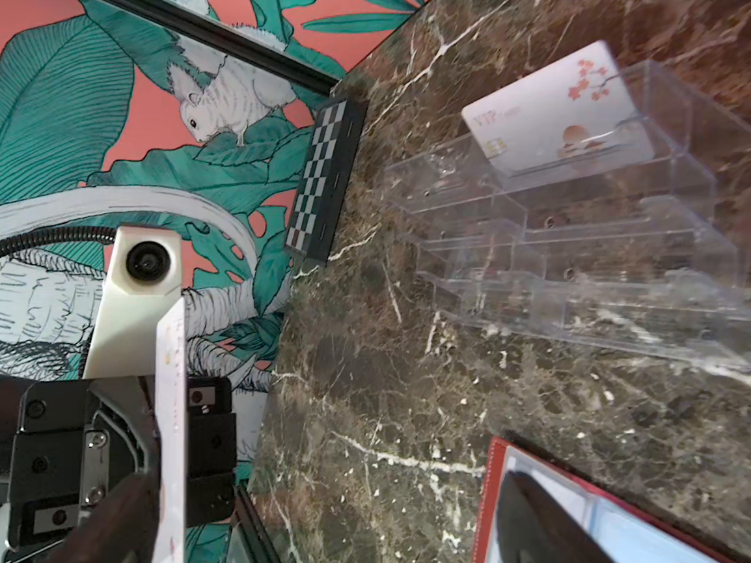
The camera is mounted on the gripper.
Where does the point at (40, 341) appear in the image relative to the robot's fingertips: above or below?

Above.

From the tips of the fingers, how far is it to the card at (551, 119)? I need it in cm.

Approximately 20.2 cm.

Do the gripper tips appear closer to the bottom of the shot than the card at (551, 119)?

Yes.

